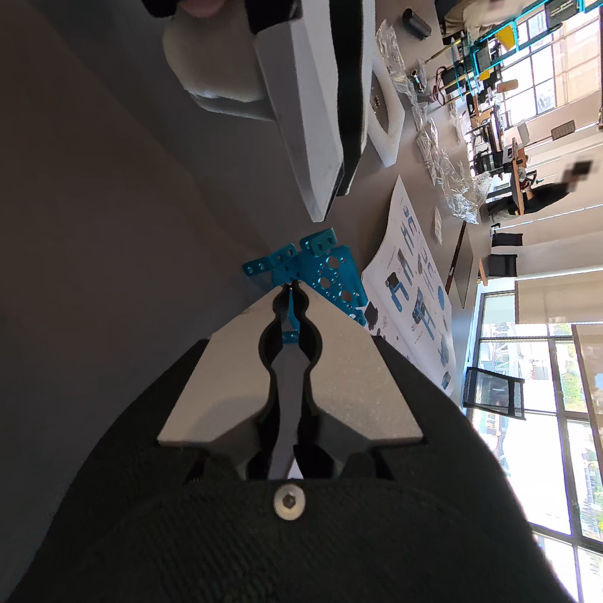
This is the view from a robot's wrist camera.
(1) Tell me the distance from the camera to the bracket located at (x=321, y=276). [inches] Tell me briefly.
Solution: Around 6.2 inches.
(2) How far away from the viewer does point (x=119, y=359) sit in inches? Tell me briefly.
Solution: 4.5 inches from the camera.
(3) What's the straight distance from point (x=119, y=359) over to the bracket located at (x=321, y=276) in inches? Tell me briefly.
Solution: 4.2 inches or so.
